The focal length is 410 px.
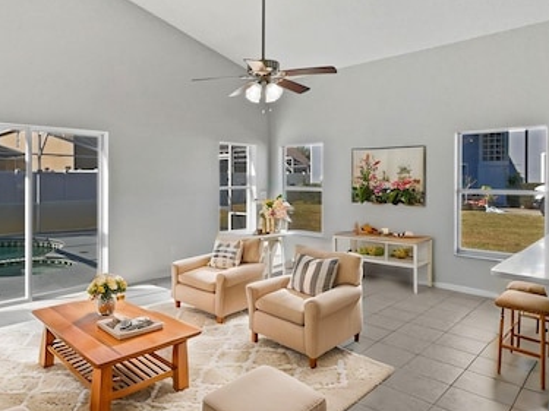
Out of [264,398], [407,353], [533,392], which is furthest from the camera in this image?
[407,353]

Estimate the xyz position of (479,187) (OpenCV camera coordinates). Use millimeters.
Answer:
(2672, -221, 5964)

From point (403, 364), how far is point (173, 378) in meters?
1.92

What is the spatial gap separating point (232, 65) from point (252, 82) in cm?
398

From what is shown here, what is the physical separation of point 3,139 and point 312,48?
14.3 feet

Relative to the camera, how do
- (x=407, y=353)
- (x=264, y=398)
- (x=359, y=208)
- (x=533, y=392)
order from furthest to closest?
1. (x=359, y=208)
2. (x=407, y=353)
3. (x=533, y=392)
4. (x=264, y=398)

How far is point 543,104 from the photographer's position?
5.36 metres

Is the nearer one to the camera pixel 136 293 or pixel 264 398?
pixel 264 398

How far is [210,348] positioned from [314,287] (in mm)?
1113

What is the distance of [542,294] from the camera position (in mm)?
3660

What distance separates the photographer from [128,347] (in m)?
2.71

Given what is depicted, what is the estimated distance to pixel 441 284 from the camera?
6.14 metres

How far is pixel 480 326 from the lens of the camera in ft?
15.2

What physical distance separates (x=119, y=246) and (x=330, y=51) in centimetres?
416

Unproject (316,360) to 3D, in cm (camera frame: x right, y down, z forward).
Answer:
(33, 131, 353)

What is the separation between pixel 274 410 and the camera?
1.97 m

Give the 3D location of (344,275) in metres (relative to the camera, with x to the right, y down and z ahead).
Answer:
(0.64, 0.68, 4.08)

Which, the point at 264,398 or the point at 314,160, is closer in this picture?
the point at 264,398

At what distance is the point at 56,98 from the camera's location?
193 inches

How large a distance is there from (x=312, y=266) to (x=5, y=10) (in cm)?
446

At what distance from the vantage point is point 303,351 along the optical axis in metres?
3.47

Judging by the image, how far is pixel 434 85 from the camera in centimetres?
611

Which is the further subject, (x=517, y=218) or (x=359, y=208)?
(x=359, y=208)
